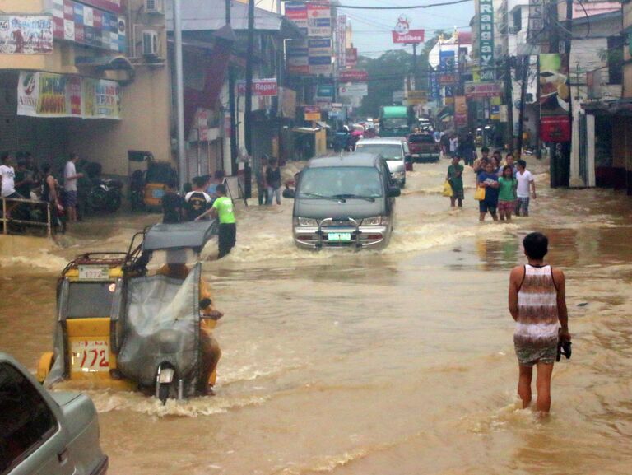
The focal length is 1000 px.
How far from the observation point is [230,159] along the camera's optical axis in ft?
126

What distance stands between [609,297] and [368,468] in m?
7.45

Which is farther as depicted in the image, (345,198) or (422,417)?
(345,198)

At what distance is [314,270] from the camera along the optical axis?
53.5ft

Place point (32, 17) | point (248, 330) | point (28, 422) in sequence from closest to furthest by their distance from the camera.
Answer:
point (28, 422) < point (248, 330) < point (32, 17)

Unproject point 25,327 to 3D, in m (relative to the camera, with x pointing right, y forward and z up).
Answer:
(-3.54, 12.16, -1.09)

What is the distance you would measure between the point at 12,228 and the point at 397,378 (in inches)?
440

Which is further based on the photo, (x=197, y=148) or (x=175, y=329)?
(x=197, y=148)

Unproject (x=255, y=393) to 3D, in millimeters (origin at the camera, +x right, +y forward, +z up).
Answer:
(-534, 8805, -1380)

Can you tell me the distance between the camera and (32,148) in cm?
2495

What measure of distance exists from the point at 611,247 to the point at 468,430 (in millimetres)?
12107

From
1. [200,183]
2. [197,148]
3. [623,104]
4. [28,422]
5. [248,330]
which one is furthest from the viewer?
[197,148]

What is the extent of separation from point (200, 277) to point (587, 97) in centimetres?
2746

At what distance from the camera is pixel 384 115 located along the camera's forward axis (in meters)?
77.1

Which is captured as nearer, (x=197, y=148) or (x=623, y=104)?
(x=623, y=104)

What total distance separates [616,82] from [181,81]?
57.1 ft

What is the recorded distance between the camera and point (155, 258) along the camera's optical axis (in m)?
15.0

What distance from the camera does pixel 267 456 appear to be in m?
7.07

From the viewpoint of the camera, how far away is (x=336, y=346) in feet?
35.4

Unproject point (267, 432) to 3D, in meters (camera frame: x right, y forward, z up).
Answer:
(-0.38, 7.65, -1.50)

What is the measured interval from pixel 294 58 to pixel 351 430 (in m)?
50.3

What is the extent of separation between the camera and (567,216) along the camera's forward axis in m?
24.8

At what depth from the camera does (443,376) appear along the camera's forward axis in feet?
30.7
